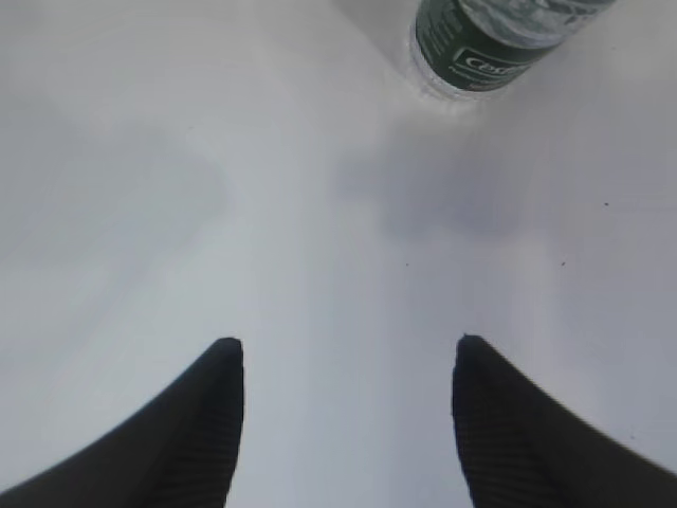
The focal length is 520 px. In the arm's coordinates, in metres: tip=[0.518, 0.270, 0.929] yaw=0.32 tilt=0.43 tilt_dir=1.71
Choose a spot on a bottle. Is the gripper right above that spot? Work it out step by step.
Bottle: at (471, 44)
Spot straight below the gripper: (320, 313)
Error right in the picture: about 0.055 m
Error up in the picture: about 0.112 m
Picture right, in the arm's axes = (cos(yaw), sin(yaw)) = (cos(0.32), sin(0.32)) = (0.949, 0.315)
Picture up, in the arm's axes = (-sin(yaw), cos(yaw)) = (-0.315, 0.949)
Move = error right * picture right + error up * picture up = 0.055 * (0.949, 0.315) + 0.112 * (-0.315, 0.949) = (0.017, 0.124) m
Goal = tip + move = (0.518, 0.270) + (0.017, 0.124) = (0.535, 0.394) m
Distance to move = sqrt(0.017^2 + 0.124^2) = 0.125 m
Lined up (within 0.02 m)? 0.125 >= 0.02, so no
